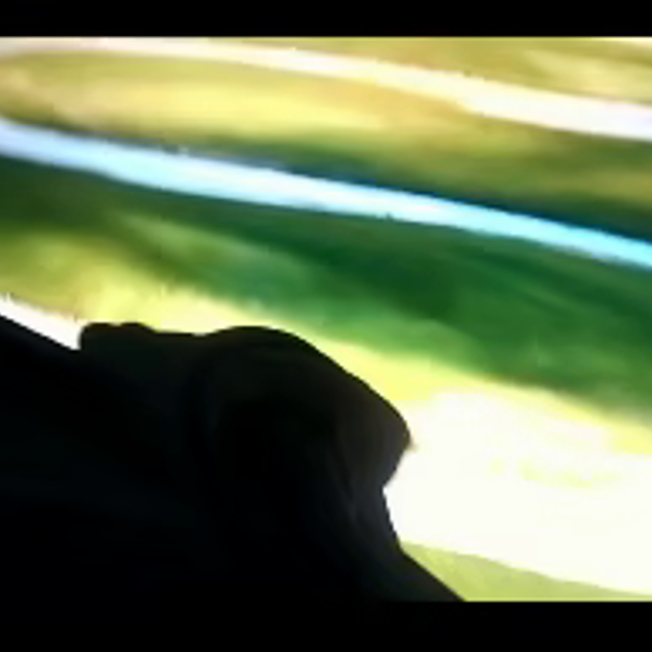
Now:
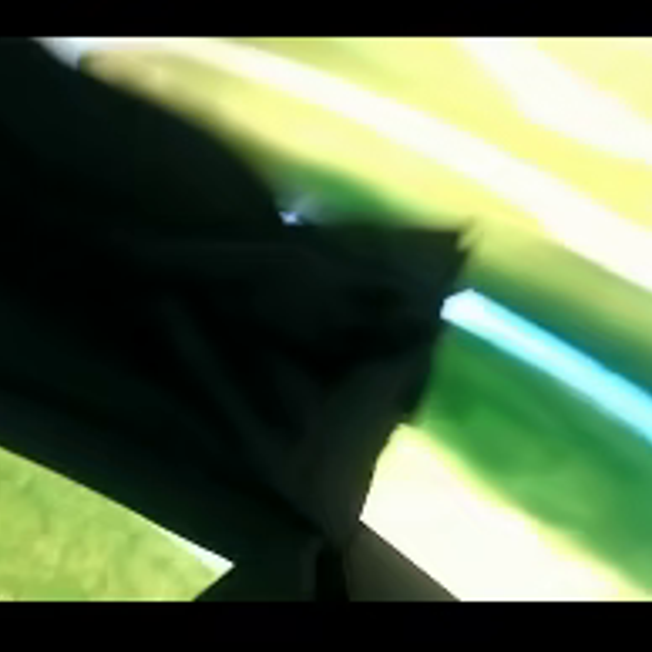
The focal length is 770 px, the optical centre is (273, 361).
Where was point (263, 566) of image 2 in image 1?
on the gripper
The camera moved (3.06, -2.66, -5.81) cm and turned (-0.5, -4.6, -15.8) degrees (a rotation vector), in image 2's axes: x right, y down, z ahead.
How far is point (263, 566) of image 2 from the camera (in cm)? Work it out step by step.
Same point in image 1: it moves with the camera, so can't triangulate
Depth by eye ≈ 15.0 cm
